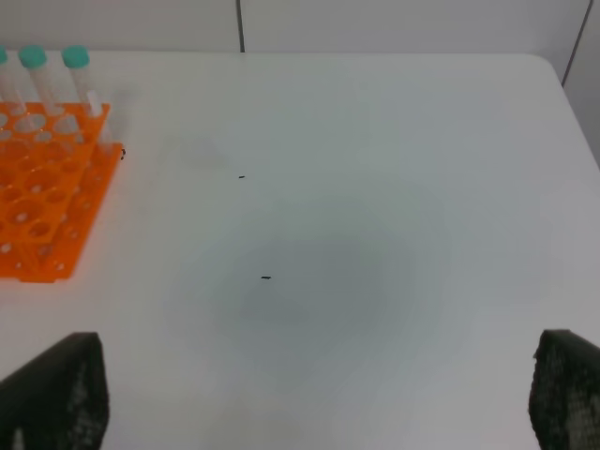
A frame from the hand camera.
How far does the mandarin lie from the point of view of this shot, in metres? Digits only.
Not visible
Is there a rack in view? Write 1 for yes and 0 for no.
1
